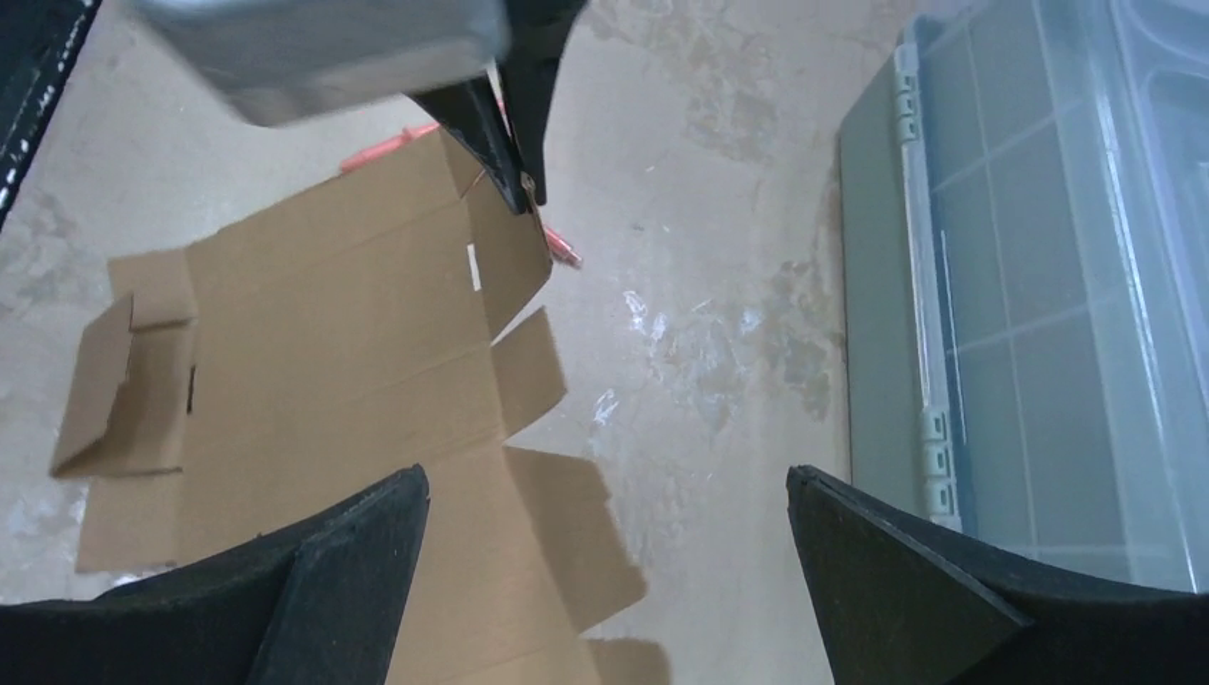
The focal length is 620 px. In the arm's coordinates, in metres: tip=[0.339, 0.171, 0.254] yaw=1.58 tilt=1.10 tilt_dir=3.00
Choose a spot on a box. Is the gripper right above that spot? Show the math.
Box: at (300, 364)
Where the gripper would land: (525, 486)
Error right in the picture: about -0.110 m
Error up in the picture: about 0.067 m
Picture right, in the arm's axes = (cos(yaw), sin(yaw)) = (cos(1.58), sin(1.58)) = (-0.009, 1.000)
Picture up, in the arm's axes = (-sin(yaw), cos(yaw)) = (-1.000, -0.009)
Move = error right * picture right + error up * picture up = -0.110 * (-0.009, 1.000) + 0.067 * (-1.000, -0.009) = (-0.066, -0.111) m
New position = tip + move = (0.339, 0.171) + (-0.066, -0.111) = (0.273, 0.060) m
Distance to move = sqrt((-0.066)^2 + (-0.111)^2) = 0.129 m
Lined up (within 0.02 m)? 0.129 >= 0.02, so no
